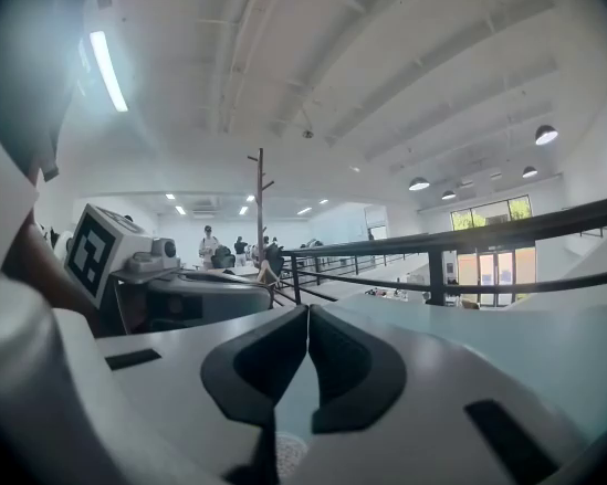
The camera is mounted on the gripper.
### is the spot at (x=258, y=114) nearer to camera compared to the spot at (x=313, y=194)
yes

### is the spot at (x=385, y=170) nearer to camera compared to the spot at (x=355, y=111)
no

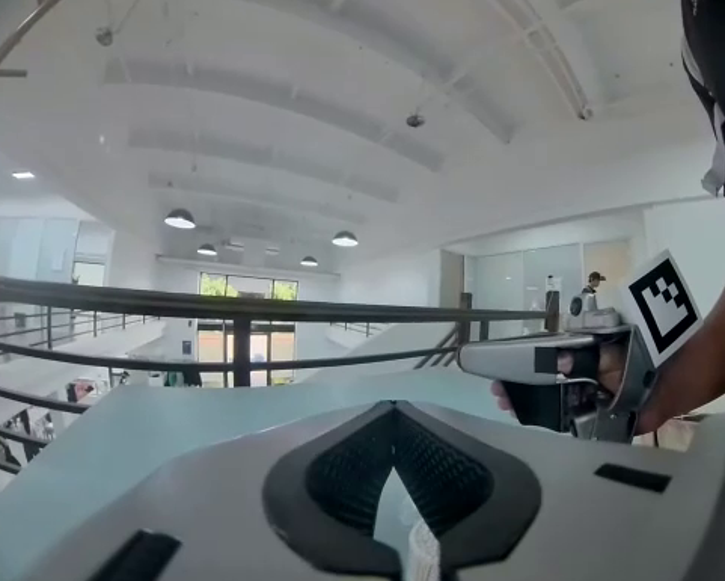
### is the spot at (x=276, y=118) nearer to camera compared to the spot at (x=183, y=282)
yes

### is the spot at (x=511, y=260) nearer to camera compared to the spot at (x=561, y=183)
no

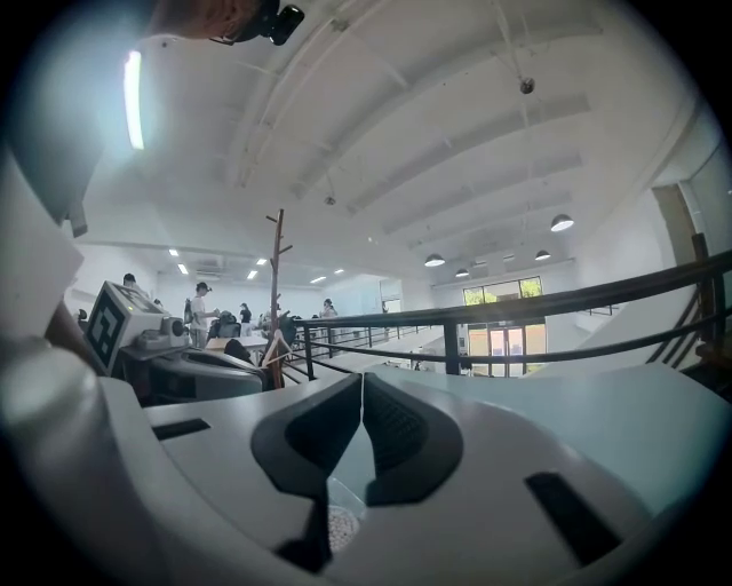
### is the spot at (x=265, y=197) nearer to camera compared to the spot at (x=335, y=190)
yes

### is the spot at (x=337, y=143) nearer to camera compared to the spot at (x=387, y=181)
yes

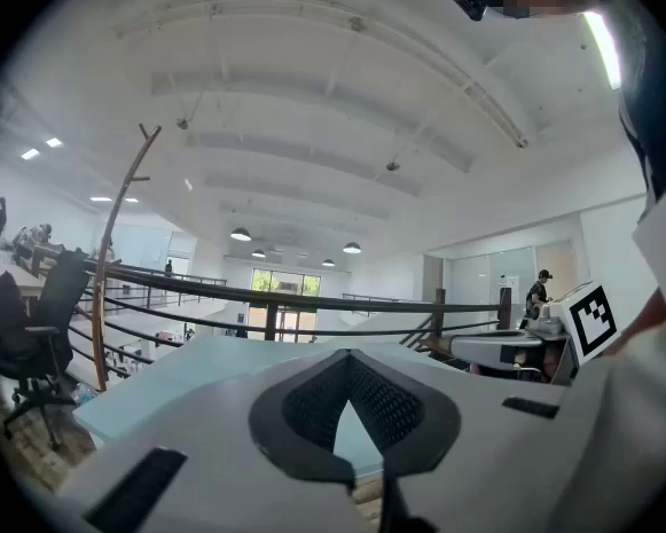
### is the spot at (x=449, y=177) nearer to camera compared to the spot at (x=233, y=282)
yes

### is the spot at (x=390, y=143) nearer to camera compared to the spot at (x=393, y=238)
yes

